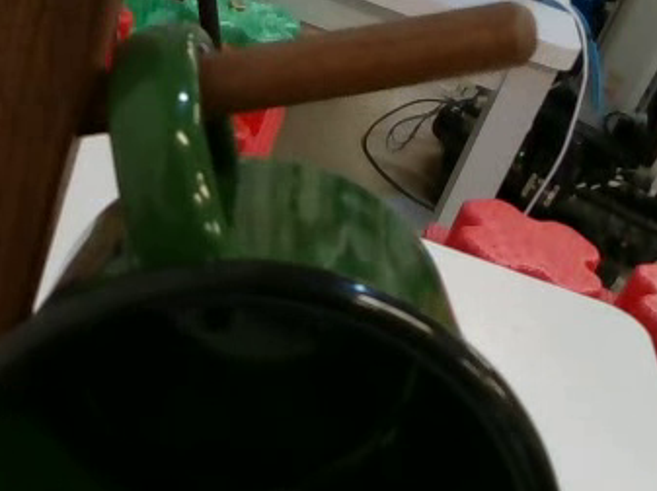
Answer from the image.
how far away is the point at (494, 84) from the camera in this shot about 1342 mm
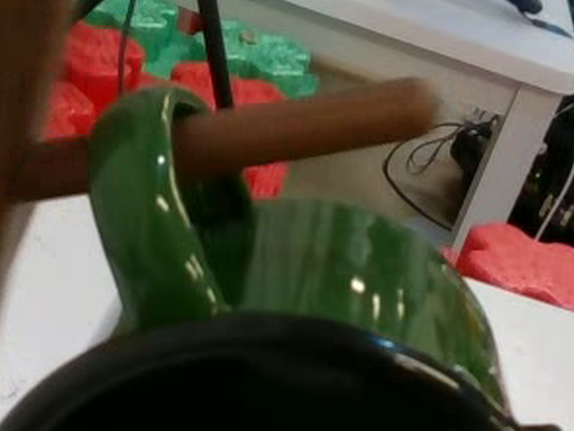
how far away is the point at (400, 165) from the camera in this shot about 2358 mm
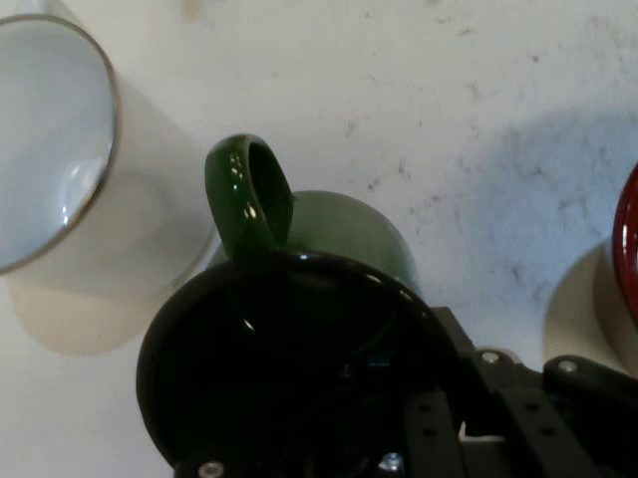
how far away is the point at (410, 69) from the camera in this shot about 302 mm
